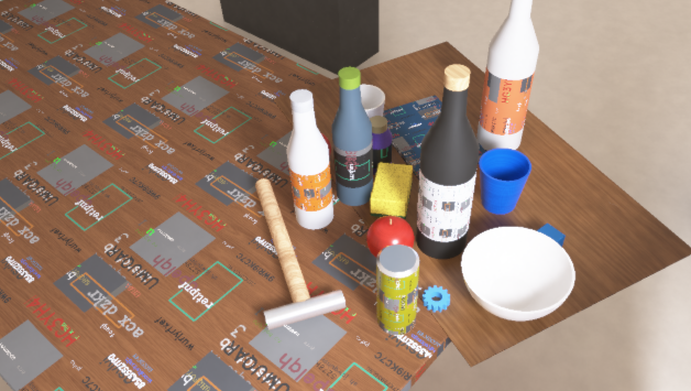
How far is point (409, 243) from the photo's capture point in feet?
3.022

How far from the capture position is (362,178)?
1.000 meters

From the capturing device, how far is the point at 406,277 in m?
0.772

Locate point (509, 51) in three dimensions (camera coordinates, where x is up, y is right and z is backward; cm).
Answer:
(21.7, 24.8, -97.9)

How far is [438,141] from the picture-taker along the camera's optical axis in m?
0.816

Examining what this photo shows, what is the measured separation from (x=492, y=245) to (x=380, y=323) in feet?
0.659

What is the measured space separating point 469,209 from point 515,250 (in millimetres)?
95

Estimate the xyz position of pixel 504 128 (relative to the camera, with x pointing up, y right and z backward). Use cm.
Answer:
(11.1, 26.4, -107.3)

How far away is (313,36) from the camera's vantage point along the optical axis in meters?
2.750

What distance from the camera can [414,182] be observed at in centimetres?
107.0

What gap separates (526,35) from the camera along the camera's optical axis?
0.969m

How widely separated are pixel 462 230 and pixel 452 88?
0.237 metres

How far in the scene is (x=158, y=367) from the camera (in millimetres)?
845

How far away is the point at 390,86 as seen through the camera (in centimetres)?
126.4

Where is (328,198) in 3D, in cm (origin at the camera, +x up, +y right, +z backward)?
(-0.5, -2.5, -98.0)

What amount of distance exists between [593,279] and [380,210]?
32.8 centimetres
